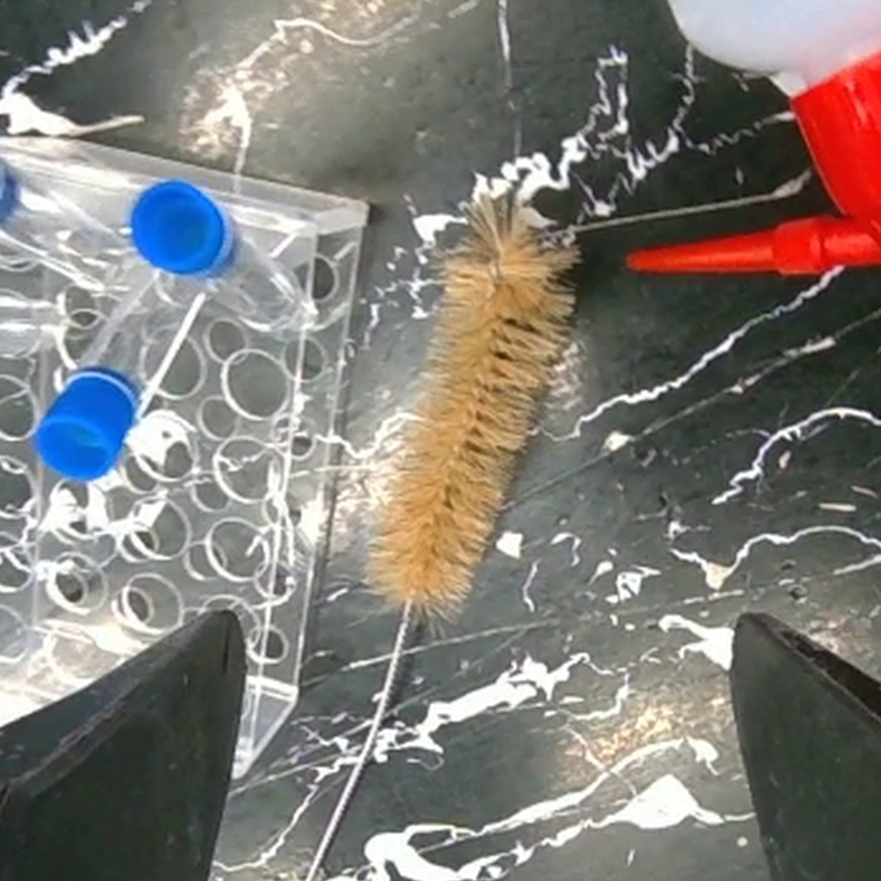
Query: Which thirds line would the test-tube rack at (213, 510) have to cross the centre of the frame to reach: left or right? Return JSON.
Result: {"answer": "right"}
Query: Measuring sideways from the test-tube rack at (213, 510), which edge of the frame, left or right, could a ruler reach only in the longest distance? Return JSON.
Result: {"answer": "right"}
